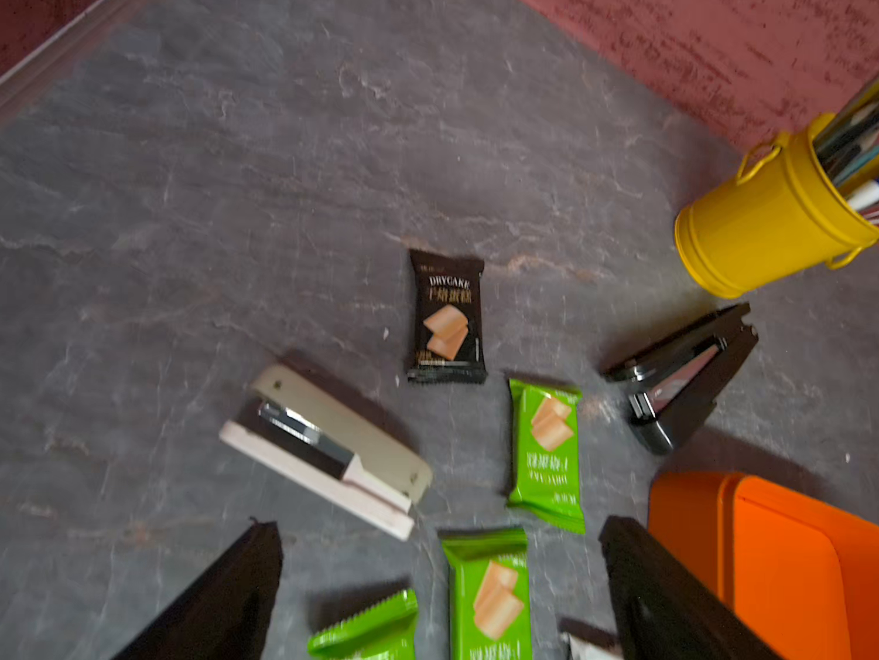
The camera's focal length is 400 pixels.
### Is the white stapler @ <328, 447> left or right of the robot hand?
Left.

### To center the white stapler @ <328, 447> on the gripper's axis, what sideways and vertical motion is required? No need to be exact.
Go 6 cm to the left and 6 cm down.

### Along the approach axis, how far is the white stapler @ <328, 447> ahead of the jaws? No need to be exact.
About 9 cm, forward only.

